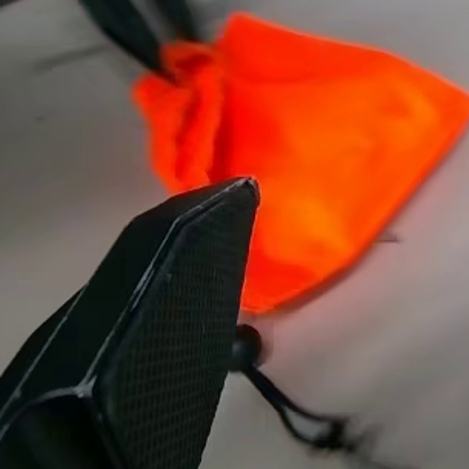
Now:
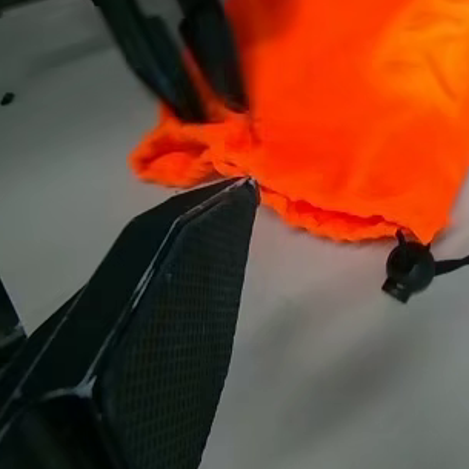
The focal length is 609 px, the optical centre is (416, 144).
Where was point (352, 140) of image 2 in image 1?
[267, 264]
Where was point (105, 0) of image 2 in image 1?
moved
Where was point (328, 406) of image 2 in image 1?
out of view
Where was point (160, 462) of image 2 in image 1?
on the gripper
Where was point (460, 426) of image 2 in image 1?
out of view
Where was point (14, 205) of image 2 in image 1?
out of view
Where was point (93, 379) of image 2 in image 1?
on the gripper
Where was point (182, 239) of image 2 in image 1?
on the gripper
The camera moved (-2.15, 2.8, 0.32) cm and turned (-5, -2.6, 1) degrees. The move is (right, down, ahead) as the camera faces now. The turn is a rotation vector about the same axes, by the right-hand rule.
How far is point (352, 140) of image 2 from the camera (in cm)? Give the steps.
Match in image 1: (267, 264)
Lens distortion: small
Corrected for the turn = (267, 264) rotated by (5, 2.6, -1) degrees = (299, 211)
Parallax in y = 211 - 140 = 71 px
Pixels from centre = 211 - 144 = 67 px
Depth = (focal length * move down - pixels from centre * move ahead) / parallax = (609 * 2.8 - 67 * 0.32) / 71 = (1705.2 - 21.44) / 71 = 1683.76 / 71 = 23.7 cm
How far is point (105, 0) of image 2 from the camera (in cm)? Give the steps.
Match in image 1: it moved, so can't triangulate
Estimated depth: about 23.4 cm
